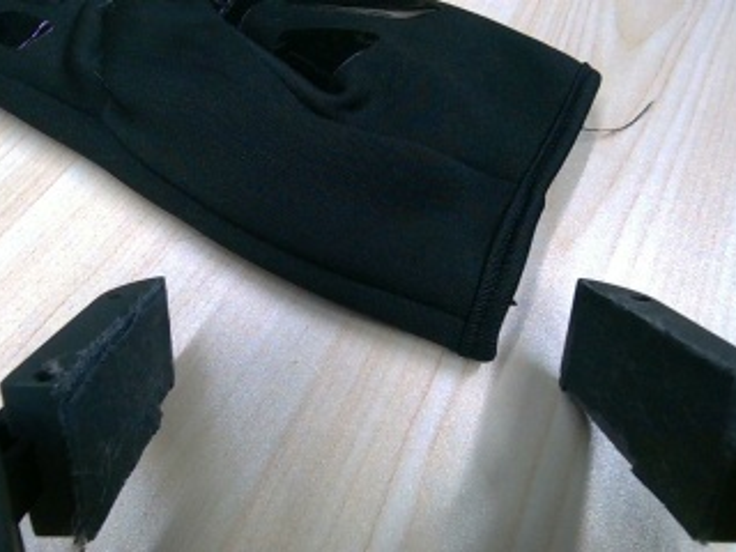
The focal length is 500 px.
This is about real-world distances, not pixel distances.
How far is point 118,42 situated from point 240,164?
52 mm

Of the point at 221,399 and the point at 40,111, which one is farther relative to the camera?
the point at 40,111

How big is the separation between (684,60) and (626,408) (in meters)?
0.130

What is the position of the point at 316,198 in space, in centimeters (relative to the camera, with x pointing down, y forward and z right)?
(-1.8, 11.5, -1.2)

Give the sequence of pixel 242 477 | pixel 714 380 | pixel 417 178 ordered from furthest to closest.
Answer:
1. pixel 417 178
2. pixel 242 477
3. pixel 714 380

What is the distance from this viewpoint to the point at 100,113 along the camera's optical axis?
124 mm

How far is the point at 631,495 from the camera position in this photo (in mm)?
101

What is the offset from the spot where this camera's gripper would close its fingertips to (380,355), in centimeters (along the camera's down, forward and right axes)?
(1.0, -0.4, 0.3)

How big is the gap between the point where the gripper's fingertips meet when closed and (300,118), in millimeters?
49

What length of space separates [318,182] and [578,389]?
70mm

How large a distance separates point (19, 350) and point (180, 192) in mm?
51

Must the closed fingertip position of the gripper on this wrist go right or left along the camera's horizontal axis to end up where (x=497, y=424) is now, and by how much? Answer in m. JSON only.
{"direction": "right", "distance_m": 0.027}

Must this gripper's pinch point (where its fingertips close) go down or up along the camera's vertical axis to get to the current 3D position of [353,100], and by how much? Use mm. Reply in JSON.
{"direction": "up", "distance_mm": 52}

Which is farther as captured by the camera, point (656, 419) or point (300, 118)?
point (300, 118)

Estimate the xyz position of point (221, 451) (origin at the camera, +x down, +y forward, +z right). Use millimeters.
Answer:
(35, 98, -29)

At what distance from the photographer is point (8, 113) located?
0.132 m

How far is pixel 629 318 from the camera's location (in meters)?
0.079

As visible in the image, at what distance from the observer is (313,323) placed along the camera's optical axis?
112 mm

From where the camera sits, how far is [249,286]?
11.5 cm

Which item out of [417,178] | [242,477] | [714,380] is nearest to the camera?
[714,380]

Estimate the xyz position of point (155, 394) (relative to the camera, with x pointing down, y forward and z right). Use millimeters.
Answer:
(20, 81, -36)

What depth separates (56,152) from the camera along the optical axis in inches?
5.01

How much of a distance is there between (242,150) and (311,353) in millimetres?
51

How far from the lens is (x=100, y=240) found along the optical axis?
116 mm

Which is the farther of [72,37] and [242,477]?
[72,37]

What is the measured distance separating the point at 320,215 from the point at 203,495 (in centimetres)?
6.4

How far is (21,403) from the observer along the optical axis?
0.186ft
